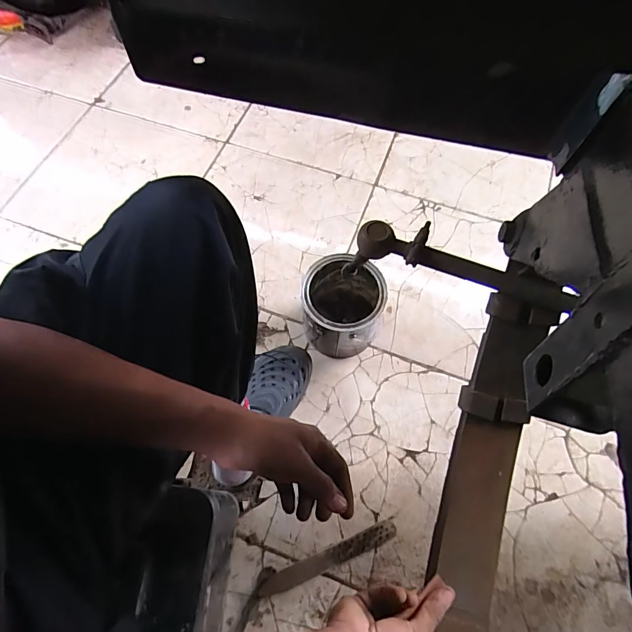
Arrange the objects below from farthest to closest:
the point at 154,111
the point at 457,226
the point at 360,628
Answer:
the point at 154,111, the point at 457,226, the point at 360,628

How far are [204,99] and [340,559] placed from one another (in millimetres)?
1090

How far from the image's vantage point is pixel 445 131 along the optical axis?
365 mm

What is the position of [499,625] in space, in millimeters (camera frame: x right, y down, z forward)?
(287, 484, 627)

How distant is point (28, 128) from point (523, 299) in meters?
1.254

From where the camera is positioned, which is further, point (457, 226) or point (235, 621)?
point (457, 226)

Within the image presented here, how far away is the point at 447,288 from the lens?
85.5 centimetres

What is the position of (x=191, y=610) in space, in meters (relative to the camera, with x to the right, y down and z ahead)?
(-0.140, 0.331, 0.450)

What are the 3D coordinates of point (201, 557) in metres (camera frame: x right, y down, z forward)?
(-0.134, 0.284, 0.472)

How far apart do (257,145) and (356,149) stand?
266mm

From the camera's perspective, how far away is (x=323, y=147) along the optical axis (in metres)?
1.119

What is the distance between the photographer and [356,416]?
2.506 ft

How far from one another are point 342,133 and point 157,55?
30.36 inches

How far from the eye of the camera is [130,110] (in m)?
1.057

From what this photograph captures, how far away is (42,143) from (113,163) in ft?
0.845

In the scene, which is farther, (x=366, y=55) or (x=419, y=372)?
(x=419, y=372)

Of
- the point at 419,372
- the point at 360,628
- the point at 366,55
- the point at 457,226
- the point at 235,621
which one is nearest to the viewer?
the point at 366,55

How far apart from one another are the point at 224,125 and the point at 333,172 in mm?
338

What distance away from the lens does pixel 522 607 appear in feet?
2.089

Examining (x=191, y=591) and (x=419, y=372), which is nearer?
(x=191, y=591)

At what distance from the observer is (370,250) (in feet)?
1.484

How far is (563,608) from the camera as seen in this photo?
2.070 feet

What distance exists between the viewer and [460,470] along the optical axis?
0.460 metres
